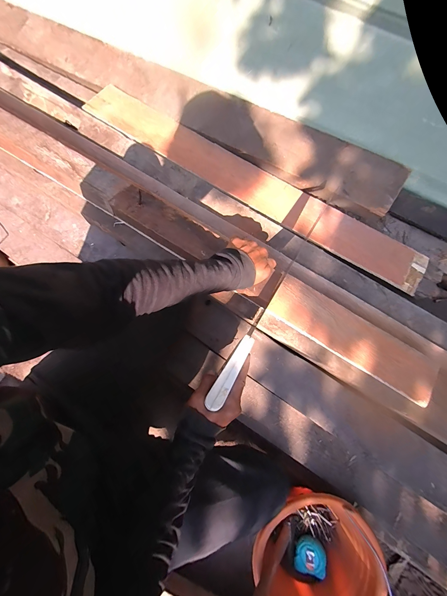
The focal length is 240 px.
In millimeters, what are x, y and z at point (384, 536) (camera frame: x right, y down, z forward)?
(392, 582, 592)

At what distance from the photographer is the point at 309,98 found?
0.656 metres

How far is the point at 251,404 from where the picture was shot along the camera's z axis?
1.968 ft

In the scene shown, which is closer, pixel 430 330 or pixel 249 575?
pixel 249 575

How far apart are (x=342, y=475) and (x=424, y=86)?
0.925 metres

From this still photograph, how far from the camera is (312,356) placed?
0.521 metres

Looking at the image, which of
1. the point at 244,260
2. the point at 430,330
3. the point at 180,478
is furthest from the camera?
the point at 430,330

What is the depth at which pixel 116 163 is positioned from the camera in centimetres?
64.8

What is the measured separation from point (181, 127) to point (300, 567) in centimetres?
115.5

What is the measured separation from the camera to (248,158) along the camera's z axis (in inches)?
26.23

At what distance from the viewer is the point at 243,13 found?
61.7 centimetres

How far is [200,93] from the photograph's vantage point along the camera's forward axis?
0.662 metres

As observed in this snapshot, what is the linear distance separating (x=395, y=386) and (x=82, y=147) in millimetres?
954

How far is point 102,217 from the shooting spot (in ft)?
1.859

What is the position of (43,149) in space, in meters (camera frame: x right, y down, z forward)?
(-0.386, -0.318, 0.519)

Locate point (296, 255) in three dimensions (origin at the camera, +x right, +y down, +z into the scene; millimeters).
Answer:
(184, -106, 610)

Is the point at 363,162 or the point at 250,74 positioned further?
the point at 250,74

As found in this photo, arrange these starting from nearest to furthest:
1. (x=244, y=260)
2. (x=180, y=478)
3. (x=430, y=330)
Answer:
(x=180, y=478), (x=244, y=260), (x=430, y=330)

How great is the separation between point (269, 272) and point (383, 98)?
1.833ft

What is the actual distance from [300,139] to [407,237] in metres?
0.407

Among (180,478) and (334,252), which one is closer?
(180,478)

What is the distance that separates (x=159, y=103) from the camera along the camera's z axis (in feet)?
2.266

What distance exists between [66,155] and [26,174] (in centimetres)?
13.6
